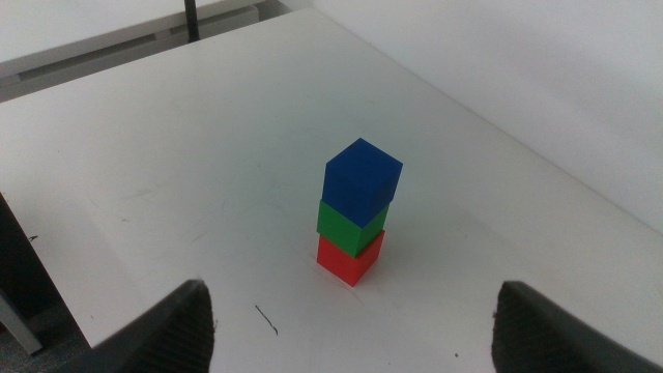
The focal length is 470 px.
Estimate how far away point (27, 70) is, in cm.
72.1
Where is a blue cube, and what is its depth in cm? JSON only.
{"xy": [363, 171], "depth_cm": 41.3}
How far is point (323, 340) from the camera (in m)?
0.45
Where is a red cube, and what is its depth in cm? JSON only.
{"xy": [348, 267], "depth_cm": 48.2}
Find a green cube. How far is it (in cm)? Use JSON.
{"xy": [350, 237], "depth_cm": 45.0}
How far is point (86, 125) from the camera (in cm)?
62.0
